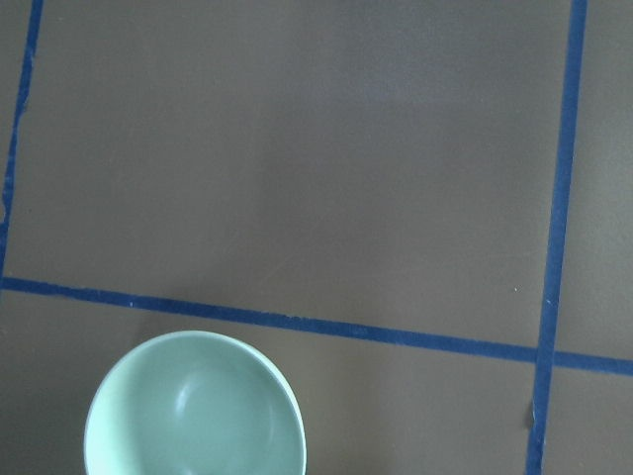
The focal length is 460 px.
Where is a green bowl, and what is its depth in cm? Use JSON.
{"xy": [194, 403], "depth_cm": 31.9}
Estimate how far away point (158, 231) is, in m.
0.337
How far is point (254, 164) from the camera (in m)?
0.330
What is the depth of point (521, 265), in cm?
30.3
